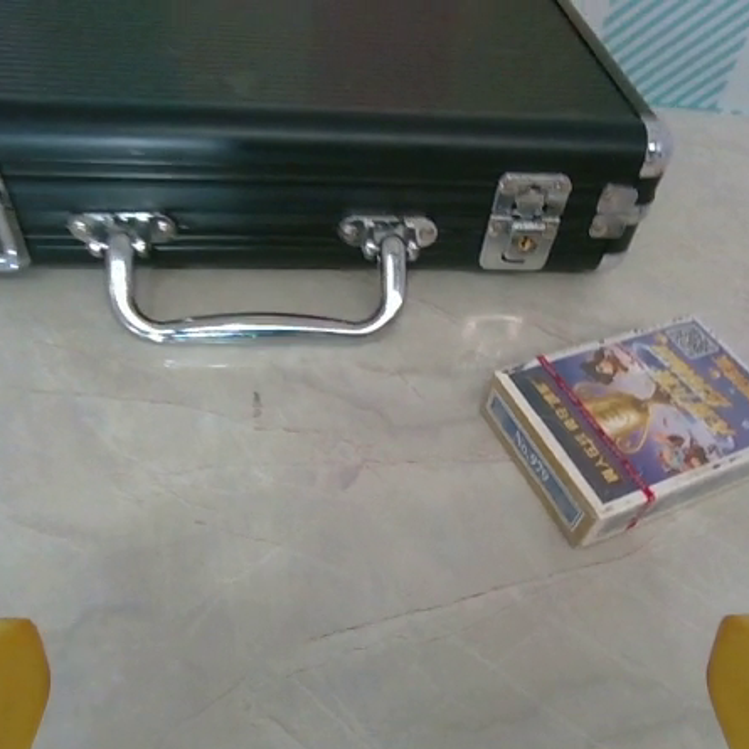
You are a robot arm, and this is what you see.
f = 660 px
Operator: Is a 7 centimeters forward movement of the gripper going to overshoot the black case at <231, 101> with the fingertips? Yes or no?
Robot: no
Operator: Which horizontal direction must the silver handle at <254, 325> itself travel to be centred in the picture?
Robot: right
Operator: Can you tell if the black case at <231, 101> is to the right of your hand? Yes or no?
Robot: no
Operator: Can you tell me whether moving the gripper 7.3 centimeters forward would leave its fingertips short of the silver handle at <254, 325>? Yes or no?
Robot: yes
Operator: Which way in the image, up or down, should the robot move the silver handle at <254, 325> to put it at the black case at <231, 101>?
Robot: up
